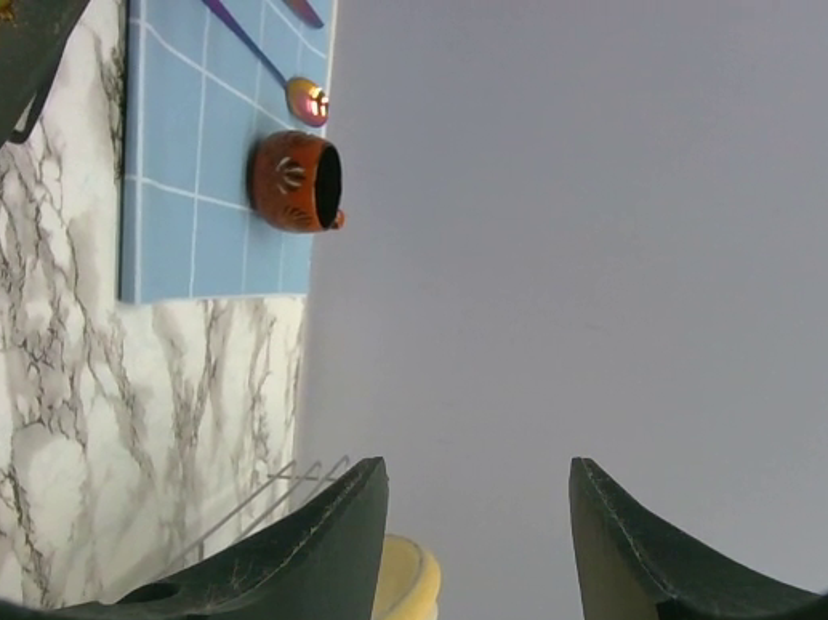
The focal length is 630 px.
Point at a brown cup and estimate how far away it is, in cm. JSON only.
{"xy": [293, 167], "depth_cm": 49.2}
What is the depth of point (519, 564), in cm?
73.3
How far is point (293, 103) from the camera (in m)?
0.56
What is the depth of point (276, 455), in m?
0.66
